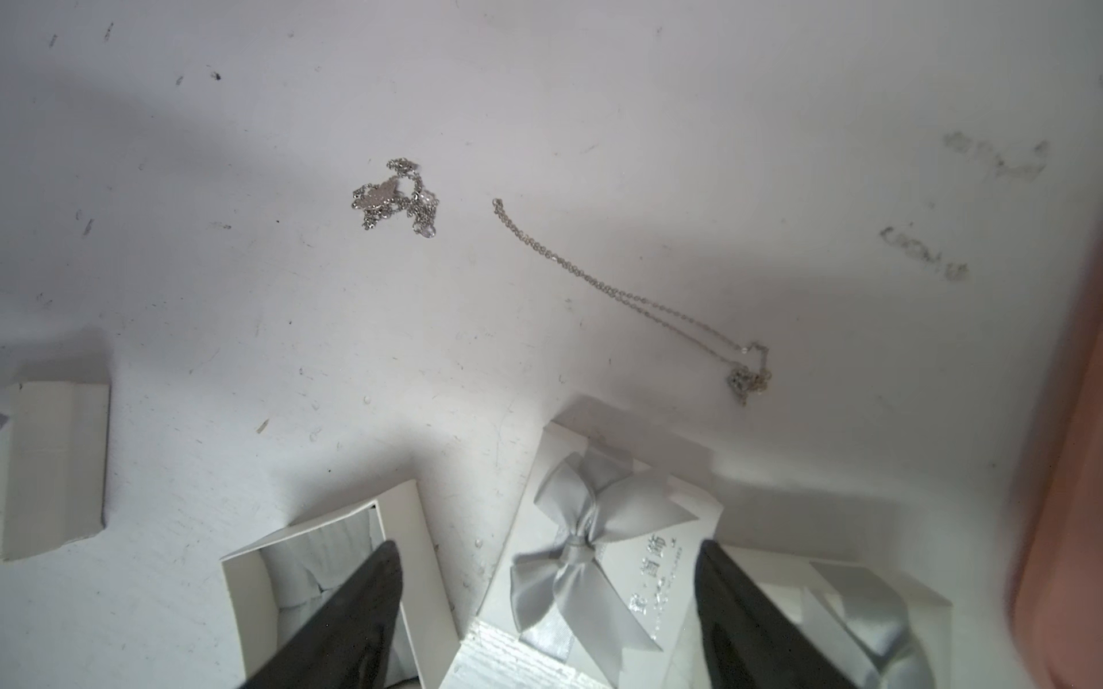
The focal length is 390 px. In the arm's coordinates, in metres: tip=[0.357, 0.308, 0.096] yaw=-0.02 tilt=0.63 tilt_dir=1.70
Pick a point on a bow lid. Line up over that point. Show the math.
Bow lid: at (596, 538)
Spot straight below the gripper: (565, 505)
Error right in the picture ≈ 0.011 m
Error up in the picture ≈ -0.011 m
Picture right, in the arm's axes = (cos(yaw), sin(yaw)) = (cos(-0.02), sin(-0.02)) = (1.000, -0.020)
Picture up, in the arm's axes = (-sin(yaw), cos(yaw)) = (0.020, 1.000)
Move = error right · picture right + error up · picture up = 0.011 · (1.000, -0.020) + (-0.011) · (0.020, 1.000) = (0.011, -0.011) m
New position = tip + move = (0.357, 0.308) + (0.011, -0.011) = (0.368, 0.297) m
Length of the move = √(0.011² + (-0.011)²) = 0.016 m
Lined up before moving (within 0.02 m)? 0.016 < 0.02, so yes
